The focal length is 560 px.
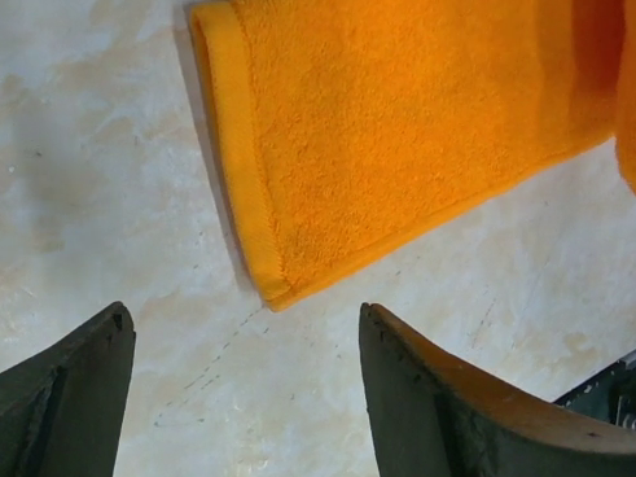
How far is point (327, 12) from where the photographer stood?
218 mm

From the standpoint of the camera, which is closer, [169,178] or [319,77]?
[169,178]

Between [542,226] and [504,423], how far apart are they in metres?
0.300

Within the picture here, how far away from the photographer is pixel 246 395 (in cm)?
25.2

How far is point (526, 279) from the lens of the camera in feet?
1.183

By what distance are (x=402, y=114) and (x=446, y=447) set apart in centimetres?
18.7

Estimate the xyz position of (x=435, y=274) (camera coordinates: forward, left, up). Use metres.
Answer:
(0.308, -0.061, -0.019)

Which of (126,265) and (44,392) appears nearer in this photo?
(44,392)

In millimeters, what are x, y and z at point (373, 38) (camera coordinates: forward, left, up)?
(235, -22, 82)

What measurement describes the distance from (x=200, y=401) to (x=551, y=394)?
0.286 metres

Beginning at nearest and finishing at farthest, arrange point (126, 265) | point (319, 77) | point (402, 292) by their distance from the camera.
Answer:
point (126, 265) → point (319, 77) → point (402, 292)

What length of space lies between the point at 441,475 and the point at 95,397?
0.065m

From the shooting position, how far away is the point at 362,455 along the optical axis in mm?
313

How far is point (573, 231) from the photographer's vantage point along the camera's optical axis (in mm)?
377

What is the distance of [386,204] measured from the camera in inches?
10.35

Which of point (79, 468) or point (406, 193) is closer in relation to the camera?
point (79, 468)

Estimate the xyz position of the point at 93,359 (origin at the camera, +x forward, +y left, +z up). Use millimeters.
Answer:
(104, 44, -24)

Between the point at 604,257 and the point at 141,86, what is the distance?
1.127ft

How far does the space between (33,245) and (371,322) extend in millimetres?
117

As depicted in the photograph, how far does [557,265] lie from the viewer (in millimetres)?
377

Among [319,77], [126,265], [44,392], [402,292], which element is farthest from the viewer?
[402,292]

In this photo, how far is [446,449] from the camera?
8.9 centimetres

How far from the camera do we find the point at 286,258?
0.232 meters
